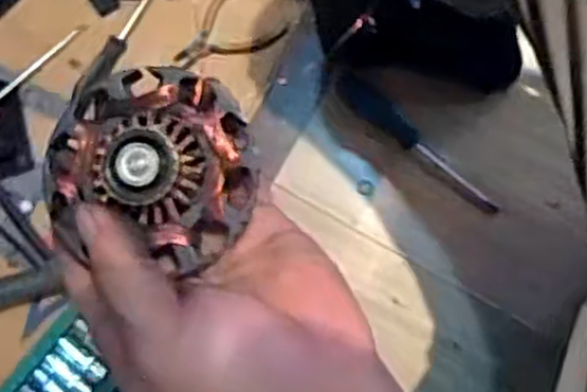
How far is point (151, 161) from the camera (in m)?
0.29
